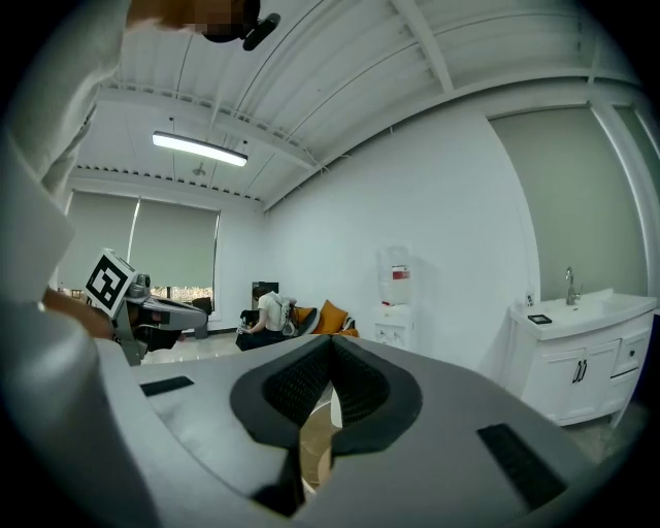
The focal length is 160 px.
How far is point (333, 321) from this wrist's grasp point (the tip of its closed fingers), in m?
1.692

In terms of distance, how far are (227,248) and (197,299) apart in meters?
1.215

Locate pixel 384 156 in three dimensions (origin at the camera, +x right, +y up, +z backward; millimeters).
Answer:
(585, 1148, -1530)

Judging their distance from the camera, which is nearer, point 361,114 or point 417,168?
point 417,168

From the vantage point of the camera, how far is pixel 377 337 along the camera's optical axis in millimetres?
1122

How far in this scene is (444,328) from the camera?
1.033 metres

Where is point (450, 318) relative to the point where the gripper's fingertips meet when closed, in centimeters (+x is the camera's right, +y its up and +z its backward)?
(93.9, -42.2, -91.1)

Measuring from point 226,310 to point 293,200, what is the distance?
2.587 metres

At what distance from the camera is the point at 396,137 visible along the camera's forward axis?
141.7 centimetres

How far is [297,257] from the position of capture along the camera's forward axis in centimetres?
250.1

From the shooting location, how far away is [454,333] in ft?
3.205

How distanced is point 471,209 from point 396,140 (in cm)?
110.0

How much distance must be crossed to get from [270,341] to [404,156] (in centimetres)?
246.3

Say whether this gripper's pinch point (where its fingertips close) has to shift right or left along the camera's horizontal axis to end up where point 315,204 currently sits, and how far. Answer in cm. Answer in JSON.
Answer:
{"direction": "left", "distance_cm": 25.3}

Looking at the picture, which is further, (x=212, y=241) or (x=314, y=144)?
(x=212, y=241)

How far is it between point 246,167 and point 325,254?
6.498 ft

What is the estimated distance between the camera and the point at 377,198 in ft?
5.137

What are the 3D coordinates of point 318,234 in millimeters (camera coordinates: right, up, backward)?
(-198, 335, -2196)

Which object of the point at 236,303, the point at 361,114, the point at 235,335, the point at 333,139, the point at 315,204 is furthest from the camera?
the point at 236,303

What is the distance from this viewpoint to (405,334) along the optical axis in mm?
987

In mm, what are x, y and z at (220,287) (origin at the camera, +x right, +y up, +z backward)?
(-2271, -591, -2751)

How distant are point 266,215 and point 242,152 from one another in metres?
1.817

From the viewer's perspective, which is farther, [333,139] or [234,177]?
[234,177]

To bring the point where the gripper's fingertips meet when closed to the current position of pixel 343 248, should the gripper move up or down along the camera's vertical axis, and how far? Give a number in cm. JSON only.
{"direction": "up", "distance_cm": 17.4}

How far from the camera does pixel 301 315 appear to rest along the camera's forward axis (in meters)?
1.922

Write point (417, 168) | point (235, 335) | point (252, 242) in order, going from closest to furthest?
point (417, 168), point (235, 335), point (252, 242)

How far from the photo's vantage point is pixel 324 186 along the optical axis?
2196 mm
